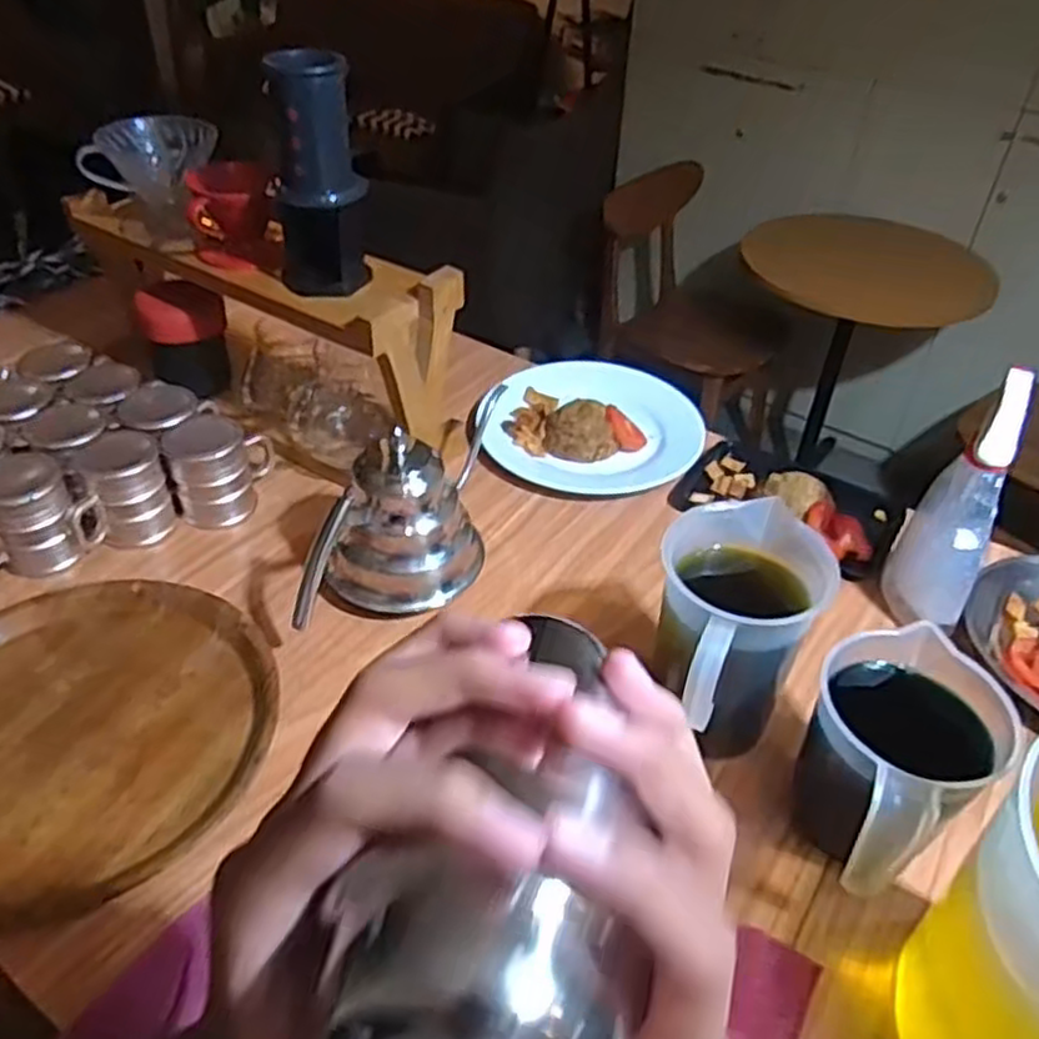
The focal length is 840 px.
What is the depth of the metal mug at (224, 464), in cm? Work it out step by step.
Opposite edges: (216, 413), (216, 529)
Physical size ≈ 11.5 cm
Apparent size = 529 - 413 = 116 px
Distance from the camera = focal length · physical size / apparent size = 840 · 11.5 / 116 = 83.3 cm
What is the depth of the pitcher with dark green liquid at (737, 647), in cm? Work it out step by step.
Opposite edges: (741, 501), (741, 755)
Physical size ≈ 18.6 cm
Apparent size = 755 - 501 = 254 px
Distance from the camera = focal length · physical size / apparent size = 840 · 18.6 / 254 = 61.5 cm
